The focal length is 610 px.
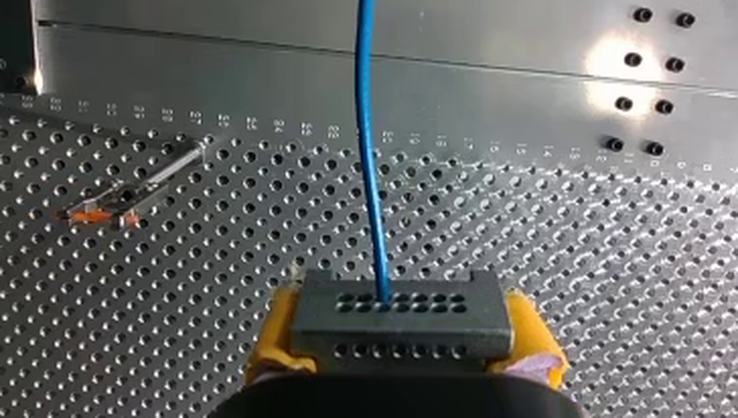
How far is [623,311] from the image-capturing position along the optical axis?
0.485 m

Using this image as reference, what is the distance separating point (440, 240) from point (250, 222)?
0.148 m

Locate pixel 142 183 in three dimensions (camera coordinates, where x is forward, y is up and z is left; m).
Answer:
(0.352, 0.014, 0.127)

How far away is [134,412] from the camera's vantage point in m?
0.528

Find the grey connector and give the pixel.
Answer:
[402, 315]

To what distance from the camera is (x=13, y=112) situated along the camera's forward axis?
1.486ft

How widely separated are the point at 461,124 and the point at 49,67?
294mm

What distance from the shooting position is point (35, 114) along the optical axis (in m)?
0.453

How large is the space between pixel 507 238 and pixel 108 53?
319 millimetres

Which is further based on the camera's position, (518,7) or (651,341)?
(651,341)

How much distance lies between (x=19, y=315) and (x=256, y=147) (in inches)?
9.47

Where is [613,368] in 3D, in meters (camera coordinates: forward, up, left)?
(0.500, -0.133, -0.203)

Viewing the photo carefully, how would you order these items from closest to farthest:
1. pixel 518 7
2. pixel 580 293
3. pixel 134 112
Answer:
pixel 518 7
pixel 134 112
pixel 580 293

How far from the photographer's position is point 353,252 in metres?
0.477

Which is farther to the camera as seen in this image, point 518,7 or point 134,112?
point 134,112

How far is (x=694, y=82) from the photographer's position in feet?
1.410

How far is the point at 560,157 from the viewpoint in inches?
17.69

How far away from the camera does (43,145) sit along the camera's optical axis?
459 mm
